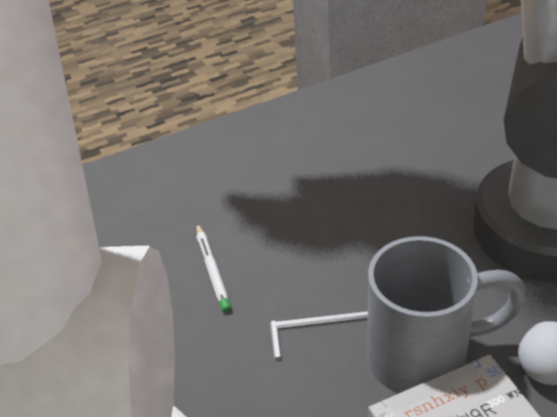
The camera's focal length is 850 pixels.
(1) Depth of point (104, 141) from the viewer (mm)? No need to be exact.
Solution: 1827 millimeters
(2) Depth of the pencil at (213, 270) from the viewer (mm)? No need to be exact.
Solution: 629 millimeters
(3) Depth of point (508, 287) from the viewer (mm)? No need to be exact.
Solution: 528 millimeters
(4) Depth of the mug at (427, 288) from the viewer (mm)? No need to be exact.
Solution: 565 millimeters
